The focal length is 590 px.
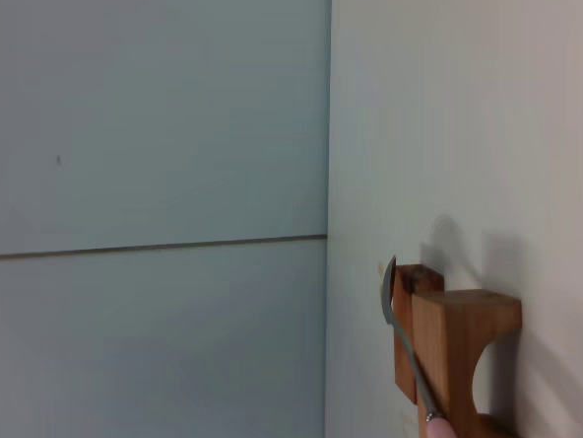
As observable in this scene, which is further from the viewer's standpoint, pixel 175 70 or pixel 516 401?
pixel 175 70

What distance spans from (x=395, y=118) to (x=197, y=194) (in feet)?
0.676

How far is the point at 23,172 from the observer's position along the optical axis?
455 millimetres

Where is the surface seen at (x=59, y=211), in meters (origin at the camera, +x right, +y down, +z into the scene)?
(-0.180, -0.006, 0.468)

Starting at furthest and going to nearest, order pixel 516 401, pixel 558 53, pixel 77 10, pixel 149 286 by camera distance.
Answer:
pixel 149 286, pixel 77 10, pixel 516 401, pixel 558 53

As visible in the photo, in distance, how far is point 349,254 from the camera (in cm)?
45.1

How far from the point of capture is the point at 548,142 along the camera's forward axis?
0.191 meters

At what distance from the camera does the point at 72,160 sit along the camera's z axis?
46.0 cm

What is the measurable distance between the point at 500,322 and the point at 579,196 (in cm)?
5.6

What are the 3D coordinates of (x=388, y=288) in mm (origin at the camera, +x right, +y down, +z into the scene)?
(47, 34, 290)

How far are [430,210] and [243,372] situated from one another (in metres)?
0.308

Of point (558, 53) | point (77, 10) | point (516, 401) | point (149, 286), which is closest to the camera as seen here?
point (558, 53)

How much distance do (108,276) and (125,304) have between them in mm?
28

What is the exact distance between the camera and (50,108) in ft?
1.465

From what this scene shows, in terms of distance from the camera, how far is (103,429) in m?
0.524

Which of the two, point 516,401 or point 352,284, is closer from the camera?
point 516,401

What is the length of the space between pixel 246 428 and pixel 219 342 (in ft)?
0.304

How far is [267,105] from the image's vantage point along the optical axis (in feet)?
1.565

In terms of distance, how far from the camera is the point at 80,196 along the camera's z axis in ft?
1.536

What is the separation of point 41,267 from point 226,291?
0.487 feet

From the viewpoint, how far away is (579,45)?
174 mm

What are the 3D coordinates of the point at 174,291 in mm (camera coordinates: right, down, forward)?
(-98, 61, 506)
